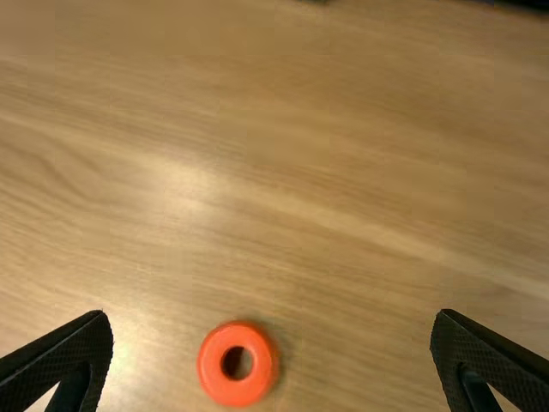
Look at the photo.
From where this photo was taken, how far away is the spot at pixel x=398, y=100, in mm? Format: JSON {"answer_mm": 248}
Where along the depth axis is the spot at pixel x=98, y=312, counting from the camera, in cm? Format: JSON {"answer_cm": 9.1}
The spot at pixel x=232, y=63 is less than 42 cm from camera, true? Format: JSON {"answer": true}
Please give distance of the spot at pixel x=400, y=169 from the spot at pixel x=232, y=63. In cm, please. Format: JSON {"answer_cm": 15.2}
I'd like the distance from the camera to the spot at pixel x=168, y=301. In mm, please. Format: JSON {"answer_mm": 201}
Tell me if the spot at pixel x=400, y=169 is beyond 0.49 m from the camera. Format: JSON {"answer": false}
